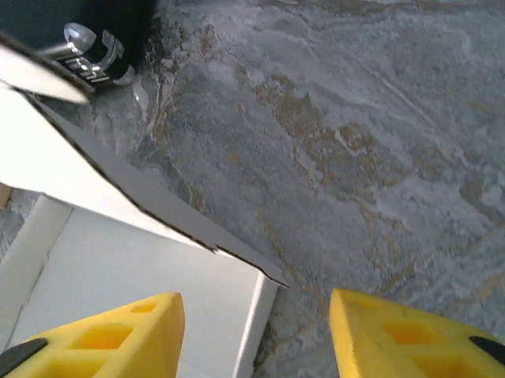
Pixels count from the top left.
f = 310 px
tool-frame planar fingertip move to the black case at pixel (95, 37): 12.2 cm to the left, 7.8 cm up
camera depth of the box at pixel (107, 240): 24.0 cm
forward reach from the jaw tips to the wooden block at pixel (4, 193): 20.1 cm
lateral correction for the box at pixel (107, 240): 11.5 cm to the left
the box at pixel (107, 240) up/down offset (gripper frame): 6.7 cm down
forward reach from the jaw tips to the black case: 19.3 cm
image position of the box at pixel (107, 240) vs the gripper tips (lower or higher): higher
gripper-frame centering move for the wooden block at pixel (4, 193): 24.5 cm to the left, 5.9 cm down
